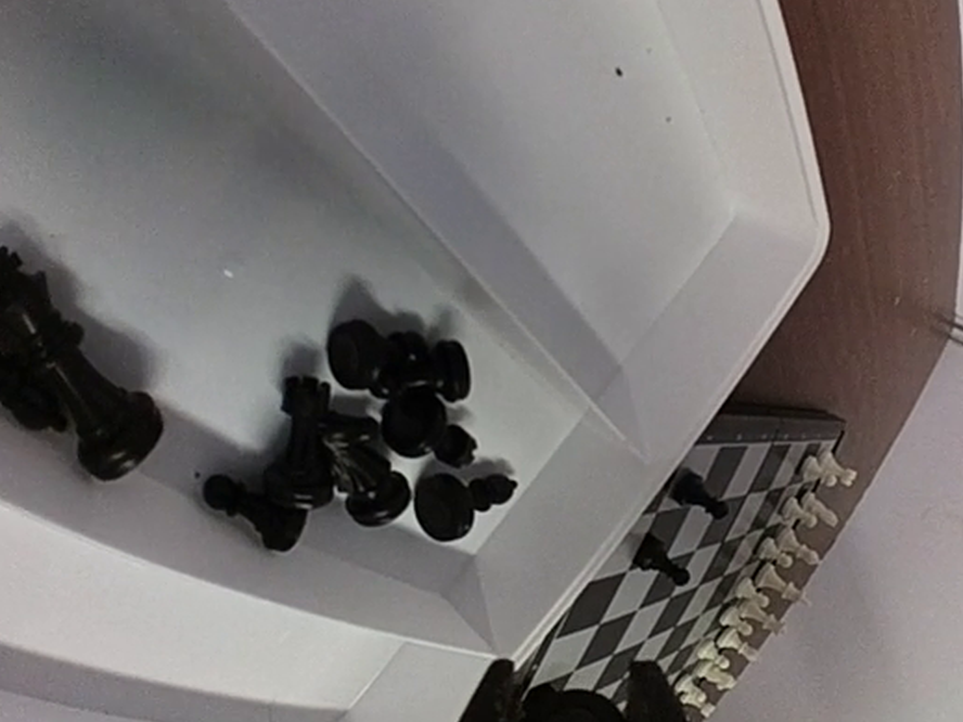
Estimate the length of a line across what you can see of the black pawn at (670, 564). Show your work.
Physical size ≈ 2.5 cm
Edges: (639, 549), (689, 574)
Size in pixels = sqrt((689 - 639)^2 + (574 - 549)^2) = 56 px
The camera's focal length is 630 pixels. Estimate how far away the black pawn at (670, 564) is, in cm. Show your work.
Depth = focal length * physical size / size in pixels = 630 * 2.5 / 56 = 28.1 cm
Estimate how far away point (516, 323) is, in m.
0.174
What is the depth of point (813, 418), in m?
0.373
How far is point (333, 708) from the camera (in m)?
0.191
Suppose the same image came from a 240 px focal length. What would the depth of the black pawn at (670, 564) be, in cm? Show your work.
Depth = focal length * physical size / size in pixels = 240 * 2.5 / 56 = 10.7 cm
